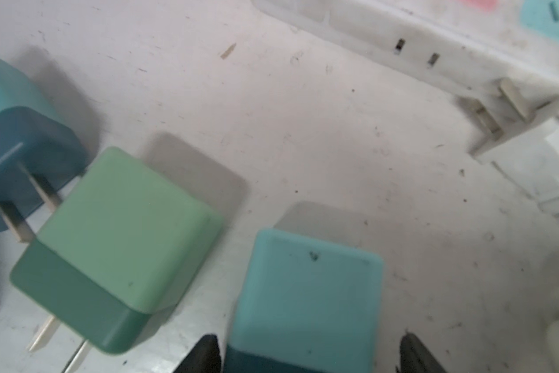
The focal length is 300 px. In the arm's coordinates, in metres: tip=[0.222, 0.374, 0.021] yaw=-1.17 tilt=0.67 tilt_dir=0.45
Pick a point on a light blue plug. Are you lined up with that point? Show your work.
Light blue plug: pixel (307, 300)
Spot straight below the gripper: (306, 348)
Offset right in the image ≈ 0.001 m
Offset up in the image ≈ 0.017 m
Image right, in the arm's axes = (cos(yaw), sin(yaw)) = (cos(-1.17), sin(-1.17)) = (0.390, -0.921)
Image up, in the arm's axes = (-sin(yaw), cos(yaw)) = (0.921, 0.390)
Move = offset right × image right + offset up × image up = 0.001 × (0.390, -0.921) + 0.017 × (0.921, 0.390) = (0.016, 0.006) m
New position = tip + move = (0.222, 0.374) + (0.016, 0.006) = (0.238, 0.380) m
Distance to move = √(0.016² + 0.006²) = 0.017 m
Lined up (within 0.02 m)? 0.017 < 0.02, so yes
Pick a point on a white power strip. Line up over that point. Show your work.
White power strip: pixel (483, 24)
Spot straight below the gripper: (306, 348)
Offset right in the image ≈ 0.059 m
Offset up in the image ≈ 0.096 m
Image right, in the arm's axes = (cos(yaw), sin(yaw)) = (cos(-1.17), sin(-1.17)) = (0.390, -0.921)
Image up, in the arm's axes = (-sin(yaw), cos(yaw)) = (0.921, 0.390)
Move = offset right × image right + offset up × image up = 0.059 × (0.390, -0.921) + 0.096 × (0.921, 0.390) = (0.111, -0.017) m
New position = tip + move = (0.222, 0.374) + (0.111, -0.017) = (0.333, 0.357) m
Distance to move = √(0.111² + (-0.017)²) = 0.112 m
Lined up to begin with (within 0.02 m)? 0.112 ≥ 0.02, so no
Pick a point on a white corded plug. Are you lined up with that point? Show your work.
White corded plug: pixel (529, 149)
Spot straight below the gripper: (306, 348)
Offset right in the image ≈ 0.074 m
Offset up in the image ≈ 0.059 m
Image right, in the arm's axes = (cos(yaw), sin(yaw)) = (cos(-1.17), sin(-1.17)) = (0.390, -0.921)
Image up, in the arm's axes = (-sin(yaw), cos(yaw)) = (0.921, 0.390)
Move = offset right × image right + offset up × image up = 0.074 × (0.390, -0.921) + 0.059 × (0.921, 0.390) = (0.083, -0.045) m
New position = tip + move = (0.222, 0.374) + (0.083, -0.045) = (0.305, 0.329) m
Distance to move = √(0.083² + (-0.045)²) = 0.094 m
Lined up (within 0.02 m)? 0.094 ≥ 0.02, so no
